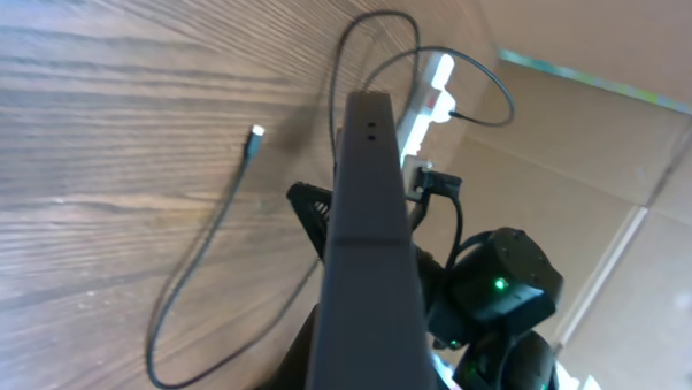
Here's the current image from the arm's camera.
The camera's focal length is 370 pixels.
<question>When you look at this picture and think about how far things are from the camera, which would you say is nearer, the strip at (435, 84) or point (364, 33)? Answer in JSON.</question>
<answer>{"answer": "point (364, 33)"}</answer>
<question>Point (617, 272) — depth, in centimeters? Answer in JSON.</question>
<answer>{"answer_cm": 85.8}</answer>
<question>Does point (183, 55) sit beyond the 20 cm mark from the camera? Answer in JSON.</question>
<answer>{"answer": true}</answer>
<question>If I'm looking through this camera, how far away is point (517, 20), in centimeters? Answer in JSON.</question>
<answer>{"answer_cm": 70.4}</answer>
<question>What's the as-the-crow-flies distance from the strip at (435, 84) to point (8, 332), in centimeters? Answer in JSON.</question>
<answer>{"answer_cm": 59.6}</answer>
